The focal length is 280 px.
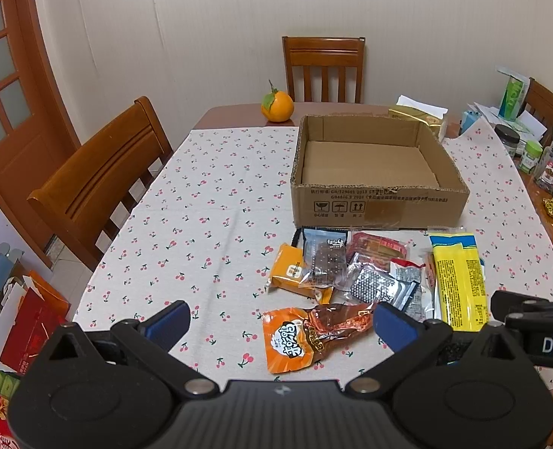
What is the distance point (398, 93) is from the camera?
48.99 inches

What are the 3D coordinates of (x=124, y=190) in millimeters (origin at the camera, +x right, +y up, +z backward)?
(-336, 78, -556)

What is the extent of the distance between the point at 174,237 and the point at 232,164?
202 millimetres

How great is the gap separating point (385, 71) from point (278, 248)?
125.2 cm

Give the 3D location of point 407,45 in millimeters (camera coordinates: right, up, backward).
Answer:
(623, 879, -1054)

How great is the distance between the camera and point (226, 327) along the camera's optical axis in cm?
30.5

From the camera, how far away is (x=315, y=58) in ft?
3.731

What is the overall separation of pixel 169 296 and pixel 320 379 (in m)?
0.213

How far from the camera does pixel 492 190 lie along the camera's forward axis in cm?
43.6

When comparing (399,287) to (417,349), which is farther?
(399,287)

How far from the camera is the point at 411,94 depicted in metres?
1.232

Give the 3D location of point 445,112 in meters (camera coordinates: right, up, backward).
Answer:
(0.404, 0.275, -0.552)

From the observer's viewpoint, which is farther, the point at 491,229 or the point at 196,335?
the point at 491,229

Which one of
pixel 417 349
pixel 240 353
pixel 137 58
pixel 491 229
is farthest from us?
pixel 137 58

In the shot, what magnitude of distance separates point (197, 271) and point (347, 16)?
1.297 meters

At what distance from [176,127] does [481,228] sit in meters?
1.642

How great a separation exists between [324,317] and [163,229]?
29.0cm

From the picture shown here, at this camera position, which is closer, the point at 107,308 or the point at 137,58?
the point at 107,308

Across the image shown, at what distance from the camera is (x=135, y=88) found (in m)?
1.391

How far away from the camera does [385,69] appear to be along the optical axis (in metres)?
1.173

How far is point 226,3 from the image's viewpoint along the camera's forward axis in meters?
1.031

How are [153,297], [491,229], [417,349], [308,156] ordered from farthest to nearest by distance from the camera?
[308,156], [491,229], [153,297], [417,349]

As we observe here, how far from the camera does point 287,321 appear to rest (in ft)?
0.974
